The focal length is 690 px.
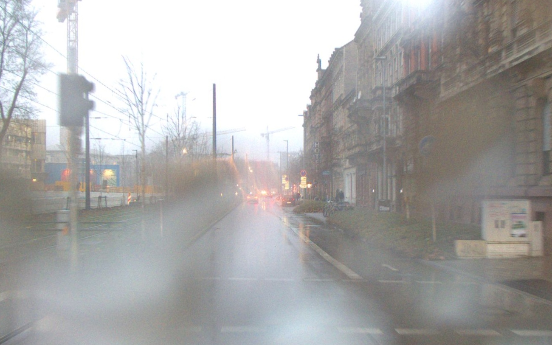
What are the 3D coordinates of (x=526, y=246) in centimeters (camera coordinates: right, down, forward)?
(651, 184, 1779)

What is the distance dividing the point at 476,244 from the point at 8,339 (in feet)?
45.4

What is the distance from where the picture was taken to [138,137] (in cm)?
1997

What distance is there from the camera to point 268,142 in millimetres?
65044

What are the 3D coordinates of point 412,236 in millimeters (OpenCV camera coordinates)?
(4168, 1852, 20889)

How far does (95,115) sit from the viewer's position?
1023cm

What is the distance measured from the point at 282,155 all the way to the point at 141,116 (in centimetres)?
4561

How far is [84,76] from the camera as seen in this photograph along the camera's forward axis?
10082mm

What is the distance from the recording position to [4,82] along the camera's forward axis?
6593cm

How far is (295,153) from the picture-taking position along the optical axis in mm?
65126

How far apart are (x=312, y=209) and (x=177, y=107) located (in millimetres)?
30341

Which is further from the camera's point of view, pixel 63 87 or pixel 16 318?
pixel 63 87

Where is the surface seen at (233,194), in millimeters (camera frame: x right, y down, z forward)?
(-3393, 1725, 54671)

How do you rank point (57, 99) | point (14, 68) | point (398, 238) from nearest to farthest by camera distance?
1. point (57, 99)
2. point (398, 238)
3. point (14, 68)

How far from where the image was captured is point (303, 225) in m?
65.0

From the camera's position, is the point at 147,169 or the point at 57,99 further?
the point at 147,169

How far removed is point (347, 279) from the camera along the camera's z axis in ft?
41.7

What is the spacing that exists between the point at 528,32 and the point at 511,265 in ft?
36.6

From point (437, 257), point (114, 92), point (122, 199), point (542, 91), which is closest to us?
point (437, 257)

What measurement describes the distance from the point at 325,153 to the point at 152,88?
151 feet

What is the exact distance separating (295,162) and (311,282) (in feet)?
35.7

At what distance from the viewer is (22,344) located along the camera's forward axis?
6.74m

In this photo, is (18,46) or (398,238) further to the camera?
(18,46)
